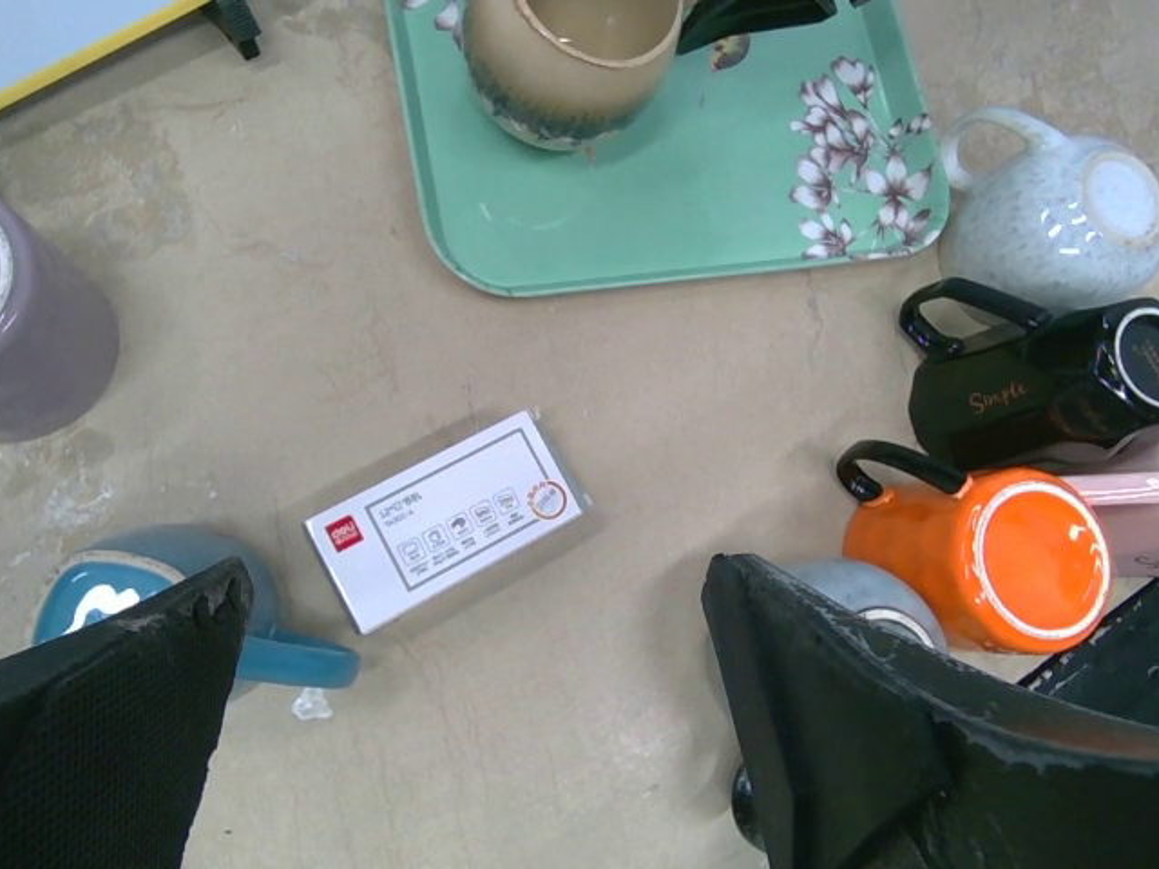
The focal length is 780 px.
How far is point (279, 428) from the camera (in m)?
0.37
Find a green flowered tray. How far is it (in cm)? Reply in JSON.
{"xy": [770, 172], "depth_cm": 44.6}
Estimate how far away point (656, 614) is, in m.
0.39
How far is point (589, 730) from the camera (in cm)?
37.1
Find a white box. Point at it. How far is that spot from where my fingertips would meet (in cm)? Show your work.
Where the fingertips would meet: at (494, 573), depth ~ 14.8 cm
White box: at (430, 525), depth ~ 34.0 cm
Ahead = object depth - fingertip depth = 34.0 - 14.8 = 19.2 cm
Right of the fingertips ~ -3.8 cm
Down from the fingertips ~ 1.2 cm
Straight-line distance = sqrt(ahead**2 + right**2 + down**2) = sqrt(19.2**2 + (-3.8)**2 + 1.2**2) = 19.6 cm
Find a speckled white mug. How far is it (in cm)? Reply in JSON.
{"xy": [1058, 236], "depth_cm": 38.6}
